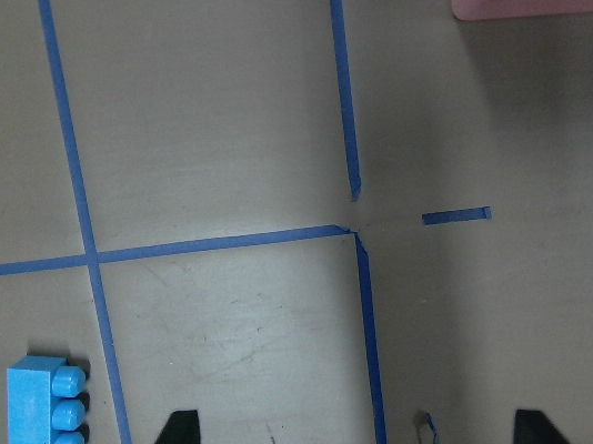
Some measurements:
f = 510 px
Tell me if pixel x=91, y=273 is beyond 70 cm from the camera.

No.

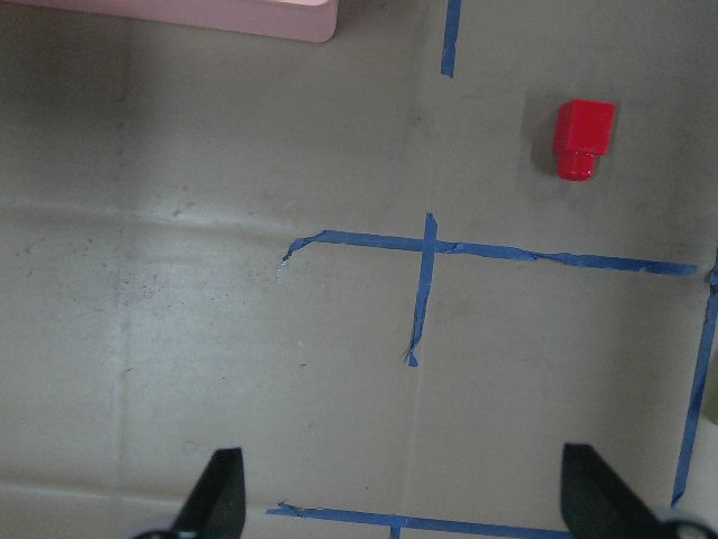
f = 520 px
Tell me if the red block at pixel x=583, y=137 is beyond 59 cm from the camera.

No.

